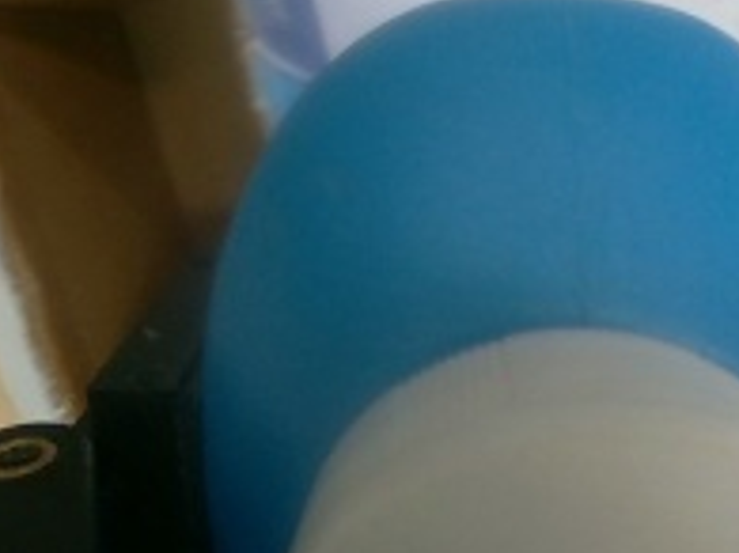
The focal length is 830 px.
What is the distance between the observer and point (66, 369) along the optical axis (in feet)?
0.938

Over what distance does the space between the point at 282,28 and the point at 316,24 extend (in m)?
0.091

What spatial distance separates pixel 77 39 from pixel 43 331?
0.458 ft

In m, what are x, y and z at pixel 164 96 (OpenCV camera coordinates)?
(-0.102, -0.091, 0.414)

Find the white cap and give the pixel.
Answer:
(589, 528)

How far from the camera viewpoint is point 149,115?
0.413m

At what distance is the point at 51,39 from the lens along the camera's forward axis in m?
0.329

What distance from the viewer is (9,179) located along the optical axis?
0.279 meters

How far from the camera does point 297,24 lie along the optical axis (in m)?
0.335

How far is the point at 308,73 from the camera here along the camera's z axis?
336mm

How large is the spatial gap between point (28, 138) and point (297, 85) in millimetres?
98

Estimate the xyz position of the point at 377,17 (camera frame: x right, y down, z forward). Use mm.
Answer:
(4, -126, 395)

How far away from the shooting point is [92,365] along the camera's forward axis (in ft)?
0.999

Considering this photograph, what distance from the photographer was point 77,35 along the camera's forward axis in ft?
1.157
